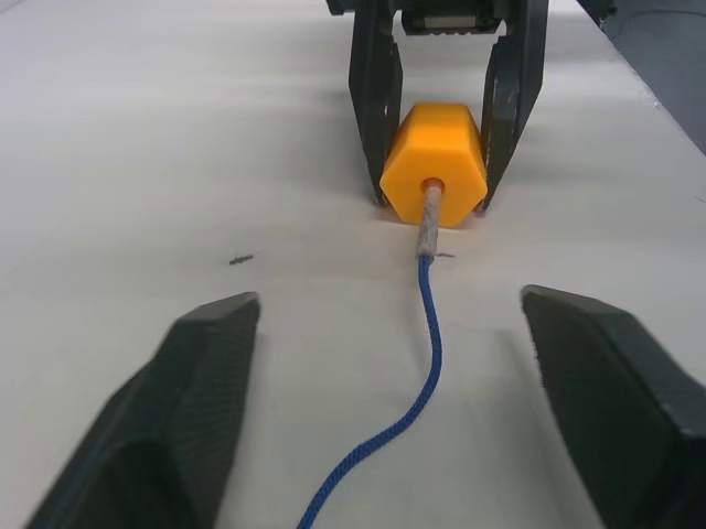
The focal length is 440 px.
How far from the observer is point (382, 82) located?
133 millimetres

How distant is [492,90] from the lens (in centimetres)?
12.8

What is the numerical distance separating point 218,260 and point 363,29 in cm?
8.3

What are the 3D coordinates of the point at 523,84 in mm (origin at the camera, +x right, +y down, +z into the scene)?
(49, -52, 124)

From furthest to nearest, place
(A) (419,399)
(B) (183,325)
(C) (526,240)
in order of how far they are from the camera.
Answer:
(C) (526,240) > (A) (419,399) > (B) (183,325)

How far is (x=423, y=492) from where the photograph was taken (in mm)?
81

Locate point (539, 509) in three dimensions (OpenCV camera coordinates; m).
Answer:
(0.037, 0.049, 0.085)

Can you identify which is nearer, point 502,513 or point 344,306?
point 502,513

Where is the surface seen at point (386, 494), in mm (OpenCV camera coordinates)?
(6, 43, 81)

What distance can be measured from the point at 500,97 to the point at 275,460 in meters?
0.11

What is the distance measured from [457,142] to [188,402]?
0.10 meters

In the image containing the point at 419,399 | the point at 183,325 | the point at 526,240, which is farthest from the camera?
the point at 526,240

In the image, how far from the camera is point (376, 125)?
132 mm

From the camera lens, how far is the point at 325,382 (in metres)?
0.10

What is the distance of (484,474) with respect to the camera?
0.278 feet

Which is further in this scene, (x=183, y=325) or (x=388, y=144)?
(x=388, y=144)

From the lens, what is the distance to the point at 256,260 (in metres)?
0.13

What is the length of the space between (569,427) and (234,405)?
0.195 feet

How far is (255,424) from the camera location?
89 mm

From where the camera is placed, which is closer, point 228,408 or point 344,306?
point 228,408

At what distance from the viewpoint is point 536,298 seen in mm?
89

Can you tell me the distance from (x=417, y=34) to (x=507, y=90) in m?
0.05
